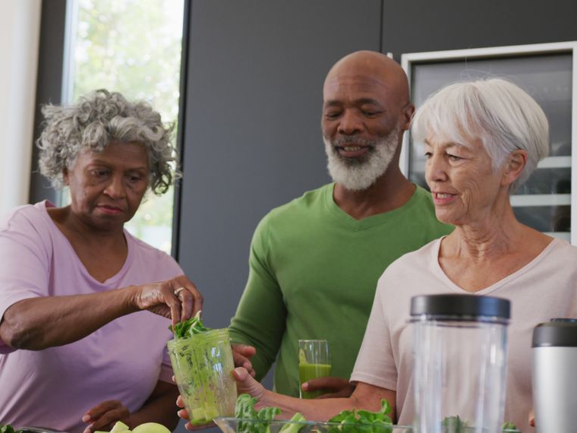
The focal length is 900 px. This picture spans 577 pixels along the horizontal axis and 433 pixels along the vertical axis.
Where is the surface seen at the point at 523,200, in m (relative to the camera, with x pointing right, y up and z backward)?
(0.77, 0.05, -2.92)

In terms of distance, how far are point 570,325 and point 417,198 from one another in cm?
115

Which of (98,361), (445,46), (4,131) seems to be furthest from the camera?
(4,131)

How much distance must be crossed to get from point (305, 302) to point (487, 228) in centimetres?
59

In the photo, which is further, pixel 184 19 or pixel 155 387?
pixel 184 19

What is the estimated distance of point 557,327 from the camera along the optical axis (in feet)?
3.40

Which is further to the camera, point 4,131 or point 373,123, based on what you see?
point 4,131

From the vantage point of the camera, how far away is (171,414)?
2.06 metres

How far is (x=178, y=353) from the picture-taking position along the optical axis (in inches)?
49.2

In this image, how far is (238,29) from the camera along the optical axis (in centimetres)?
337

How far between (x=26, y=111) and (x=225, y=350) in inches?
108

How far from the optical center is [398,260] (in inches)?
69.7

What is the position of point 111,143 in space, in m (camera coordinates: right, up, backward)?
(-0.42, 0.17, -2.12)

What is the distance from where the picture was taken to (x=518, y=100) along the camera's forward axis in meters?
1.63

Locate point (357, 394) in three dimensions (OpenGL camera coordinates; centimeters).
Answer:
(13, -33, -166)

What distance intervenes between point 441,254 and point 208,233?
1687mm

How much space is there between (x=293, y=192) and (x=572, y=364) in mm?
2229

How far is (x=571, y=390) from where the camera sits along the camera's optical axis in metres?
1.02

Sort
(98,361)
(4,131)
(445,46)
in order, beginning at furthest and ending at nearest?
(4,131) > (445,46) > (98,361)

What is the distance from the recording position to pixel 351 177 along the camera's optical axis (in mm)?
2149

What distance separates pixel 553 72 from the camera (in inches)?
116

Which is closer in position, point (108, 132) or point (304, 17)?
point (108, 132)

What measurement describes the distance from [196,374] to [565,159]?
1.97m
